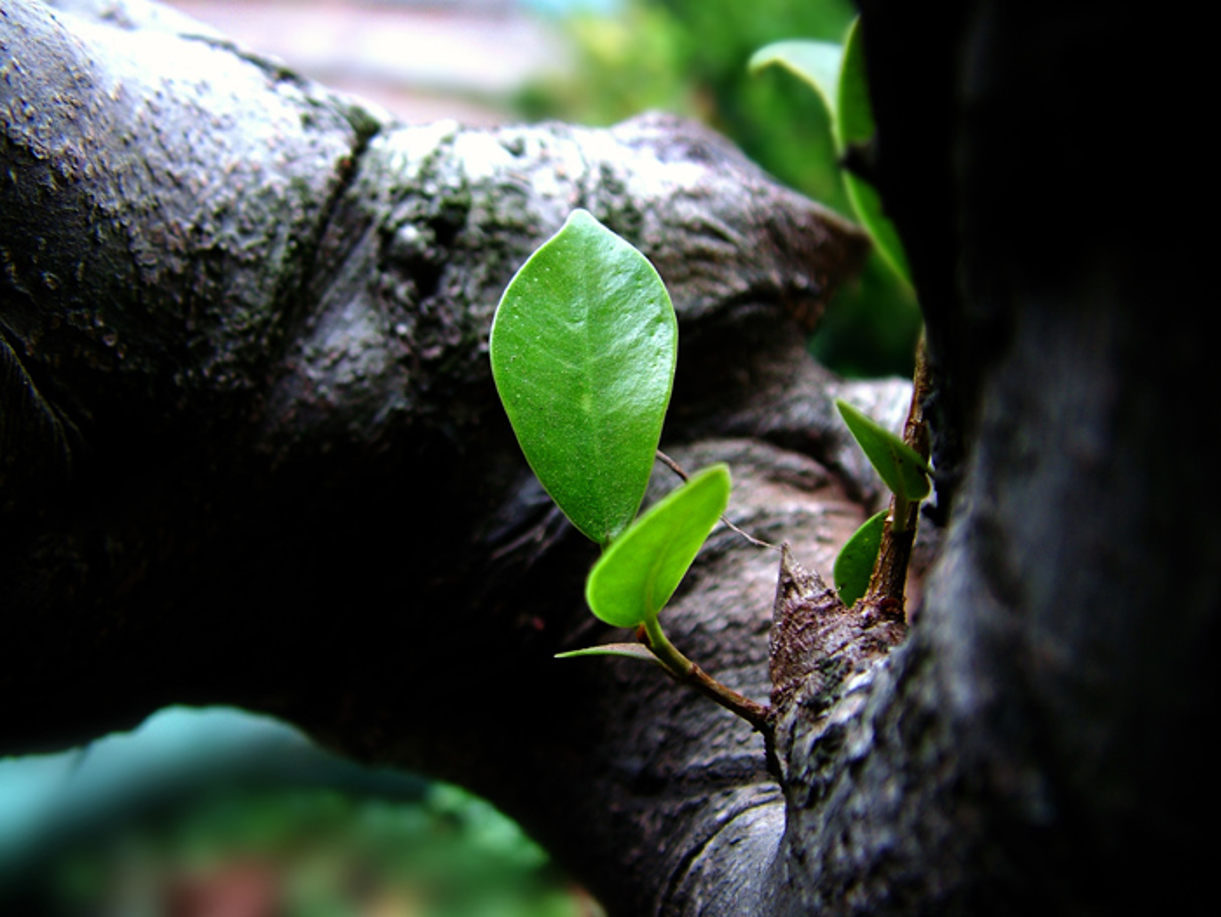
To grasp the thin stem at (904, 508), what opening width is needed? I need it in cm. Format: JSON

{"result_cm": 0.4}

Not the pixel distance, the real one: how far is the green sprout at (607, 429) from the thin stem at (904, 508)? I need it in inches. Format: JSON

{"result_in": 1.8}

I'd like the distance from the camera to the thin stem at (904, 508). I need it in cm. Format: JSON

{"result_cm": 17.7}

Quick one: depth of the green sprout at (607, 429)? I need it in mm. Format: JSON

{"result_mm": 178}

